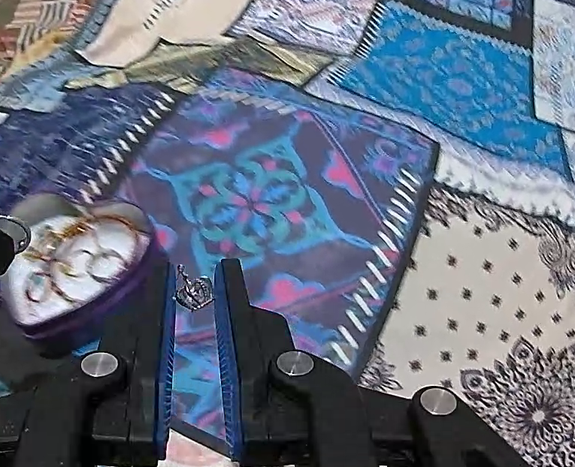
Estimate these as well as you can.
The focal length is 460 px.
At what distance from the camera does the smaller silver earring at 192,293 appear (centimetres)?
approximately 27 cm
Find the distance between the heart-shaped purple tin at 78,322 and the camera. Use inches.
approximately 9 in
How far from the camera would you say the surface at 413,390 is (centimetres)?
approximately 24 cm
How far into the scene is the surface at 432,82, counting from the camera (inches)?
approximately 19 in
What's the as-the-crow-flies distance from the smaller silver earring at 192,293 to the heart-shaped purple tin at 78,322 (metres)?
approximately 0.07 m
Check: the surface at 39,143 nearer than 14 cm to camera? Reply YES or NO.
NO
